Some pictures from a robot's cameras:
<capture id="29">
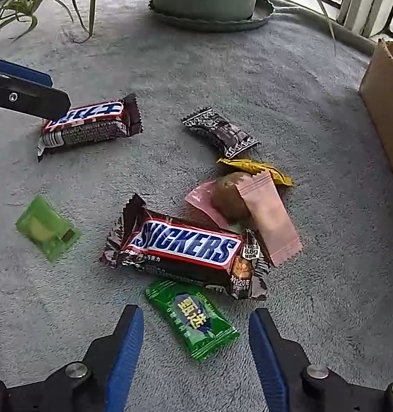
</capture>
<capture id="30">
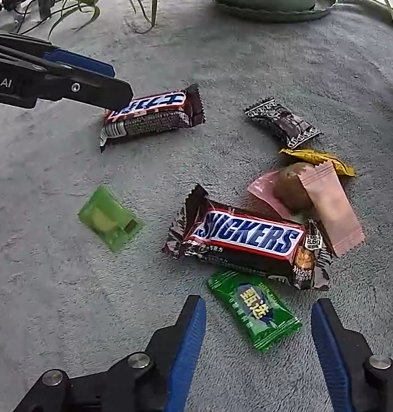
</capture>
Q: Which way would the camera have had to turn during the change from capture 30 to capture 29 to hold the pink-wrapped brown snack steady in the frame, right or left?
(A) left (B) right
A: A
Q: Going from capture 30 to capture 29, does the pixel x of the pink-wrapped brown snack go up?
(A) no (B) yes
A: A
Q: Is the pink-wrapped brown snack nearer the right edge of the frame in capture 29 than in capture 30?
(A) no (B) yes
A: A
